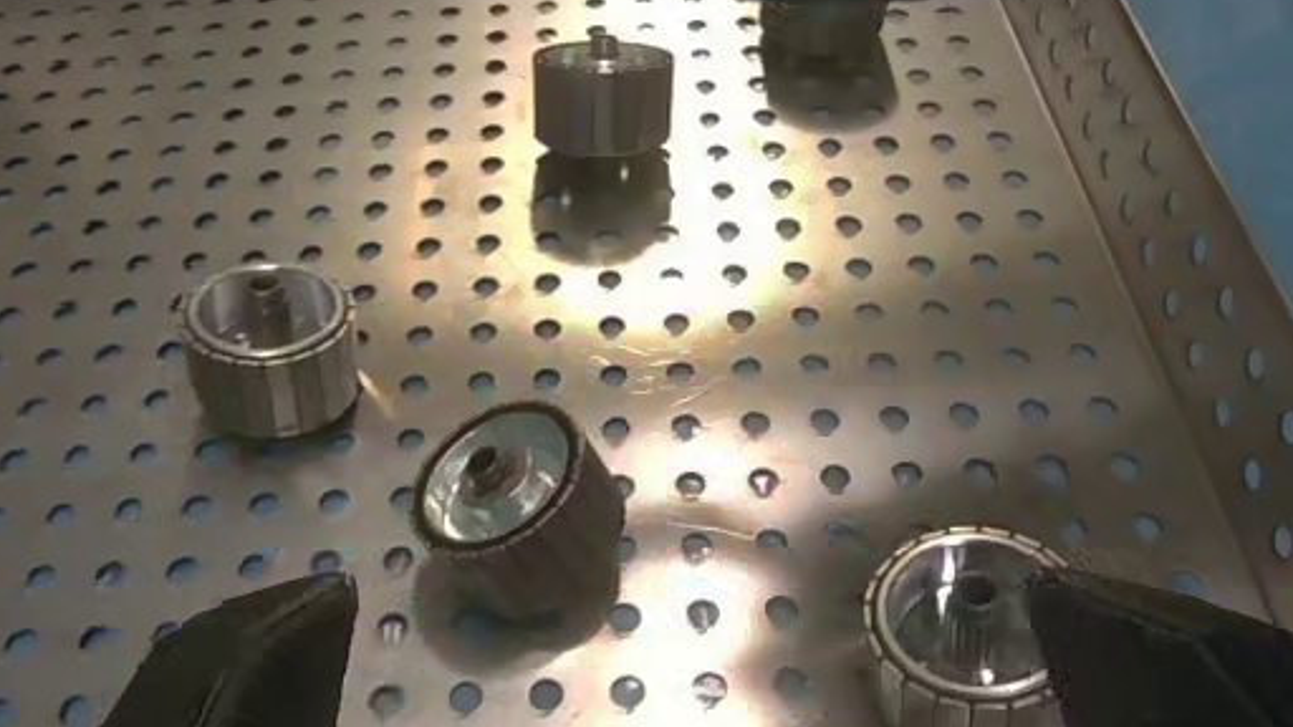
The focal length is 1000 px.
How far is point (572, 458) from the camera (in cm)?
17.9
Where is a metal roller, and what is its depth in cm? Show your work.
Position in the image: (268, 329)
Opposite edges: (265, 263), (271, 437)
Size in pixels = √((271 − 265)² + (437 − 263)²) = 174 px
Physical size ≈ 3.9 cm
Distance = focal length × physical size / size in pixels = 1000 × 3.9 / 174 = 22.4 cm
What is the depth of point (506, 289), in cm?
24.1
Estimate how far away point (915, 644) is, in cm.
17.6
